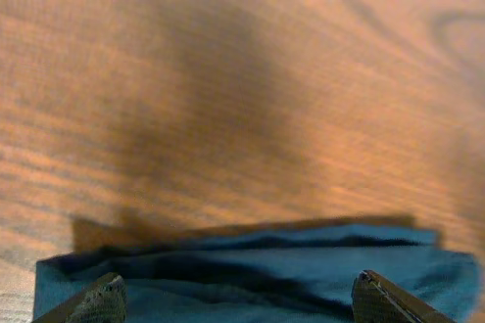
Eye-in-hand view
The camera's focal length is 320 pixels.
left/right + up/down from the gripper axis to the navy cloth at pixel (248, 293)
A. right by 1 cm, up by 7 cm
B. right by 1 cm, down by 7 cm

B. right by 1 cm, down by 7 cm

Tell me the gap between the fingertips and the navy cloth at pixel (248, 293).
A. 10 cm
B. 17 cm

A. 10 cm

